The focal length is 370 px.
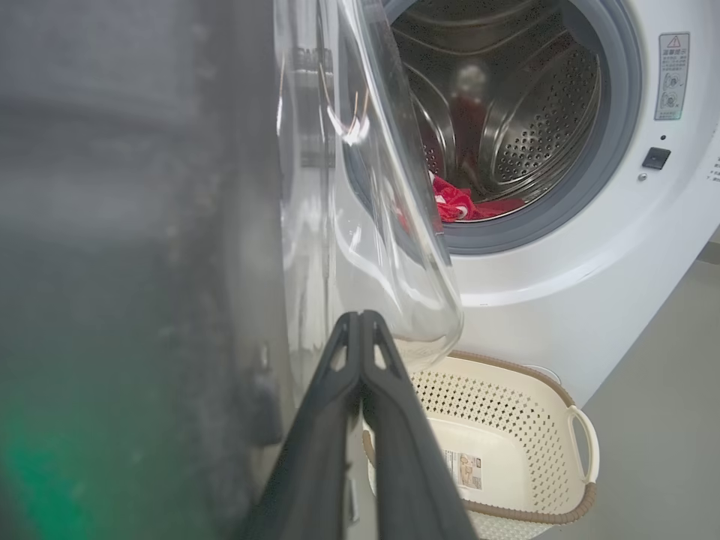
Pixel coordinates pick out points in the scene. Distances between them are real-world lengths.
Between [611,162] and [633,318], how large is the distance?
0.740ft

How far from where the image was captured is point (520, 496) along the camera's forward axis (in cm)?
53.5

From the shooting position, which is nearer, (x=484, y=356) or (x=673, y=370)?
(x=484, y=356)

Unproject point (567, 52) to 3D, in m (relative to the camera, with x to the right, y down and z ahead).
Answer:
(0.340, -0.357, 0.575)

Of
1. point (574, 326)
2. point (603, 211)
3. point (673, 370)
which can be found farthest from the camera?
point (673, 370)

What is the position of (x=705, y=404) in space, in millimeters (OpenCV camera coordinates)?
(673, 263, 682)

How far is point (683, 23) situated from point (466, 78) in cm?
37.8

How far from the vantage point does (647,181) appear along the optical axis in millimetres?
396

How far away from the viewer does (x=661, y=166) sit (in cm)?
38.3

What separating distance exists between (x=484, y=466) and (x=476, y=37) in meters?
0.704

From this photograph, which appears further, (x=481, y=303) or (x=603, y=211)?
(x=481, y=303)

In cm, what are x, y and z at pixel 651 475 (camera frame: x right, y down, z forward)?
(46.8, 33.2, 56.8)

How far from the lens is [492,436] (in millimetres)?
609

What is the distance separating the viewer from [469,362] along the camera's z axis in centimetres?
58.3

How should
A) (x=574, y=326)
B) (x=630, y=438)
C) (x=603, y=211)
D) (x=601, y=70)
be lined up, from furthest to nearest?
(x=630, y=438)
(x=574, y=326)
(x=603, y=211)
(x=601, y=70)

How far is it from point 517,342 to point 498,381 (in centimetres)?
7.4

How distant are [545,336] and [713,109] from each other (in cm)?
33.5

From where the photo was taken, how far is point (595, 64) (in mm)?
360

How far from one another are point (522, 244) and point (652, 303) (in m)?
0.183

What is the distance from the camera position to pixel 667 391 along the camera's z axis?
2.308 ft

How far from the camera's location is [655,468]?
578mm

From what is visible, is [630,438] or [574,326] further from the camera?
[630,438]

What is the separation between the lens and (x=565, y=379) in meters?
0.581
